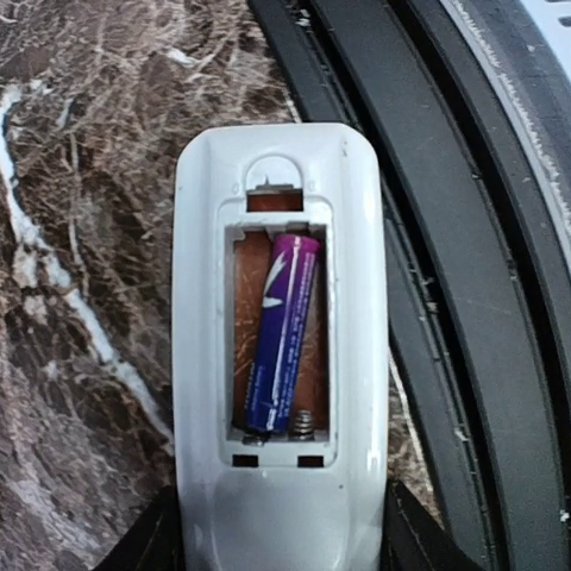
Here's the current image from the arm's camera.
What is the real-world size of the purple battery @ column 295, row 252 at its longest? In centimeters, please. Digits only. 4.2
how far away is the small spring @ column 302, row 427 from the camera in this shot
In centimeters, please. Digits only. 8.4
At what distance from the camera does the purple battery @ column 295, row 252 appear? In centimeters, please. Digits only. 8.6
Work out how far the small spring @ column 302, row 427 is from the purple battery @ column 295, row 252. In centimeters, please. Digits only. 3.7
